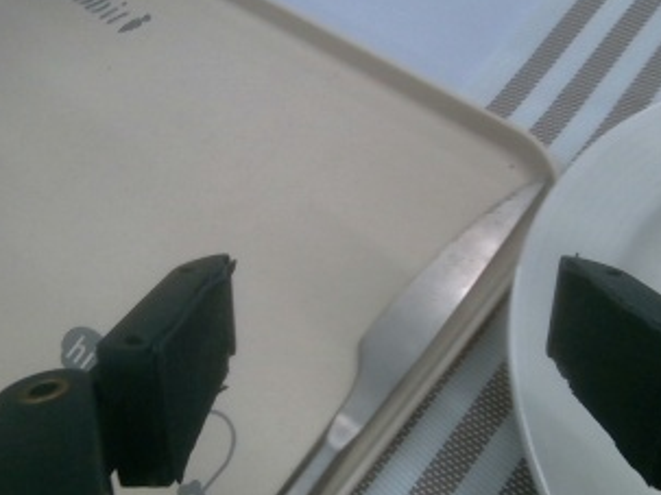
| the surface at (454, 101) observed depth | 0.206m |
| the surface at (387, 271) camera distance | 0.188m |
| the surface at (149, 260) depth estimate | 0.209m |
